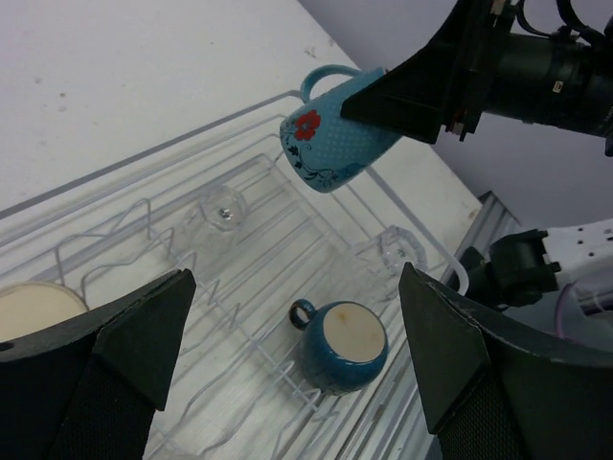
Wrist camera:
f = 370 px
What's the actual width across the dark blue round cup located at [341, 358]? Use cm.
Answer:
About 8.6 cm.
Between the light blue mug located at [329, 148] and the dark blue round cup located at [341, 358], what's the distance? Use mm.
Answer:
About 186 mm.
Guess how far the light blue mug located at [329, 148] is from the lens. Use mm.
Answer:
About 323 mm.
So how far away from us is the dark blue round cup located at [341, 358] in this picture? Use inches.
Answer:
About 13.1 in.
